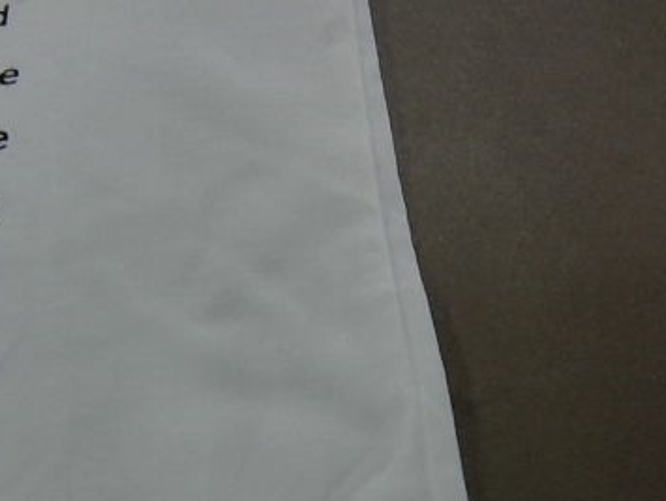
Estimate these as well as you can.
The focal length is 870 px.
- What distance separates the surface at column 411, row 190 from the camera?
A: 220 mm B: 118 mm
- A: 220 mm
- Depth estimate for the surface at column 96, row 45, please.
A: 252 mm B: 398 mm C: 630 mm
- A: 252 mm
- Estimate depth: the surface at column 276, row 83.
A: 239 mm B: 117 mm C: 489 mm
- A: 239 mm
- How far does the surface at column 603, row 209 lie from the point of view of this shot?
A: 87 mm B: 211 mm C: 135 mm
- B: 211 mm
- Depth reading at the surface at column 640, row 156?
A: 72 mm B: 125 mm C: 218 mm
- C: 218 mm
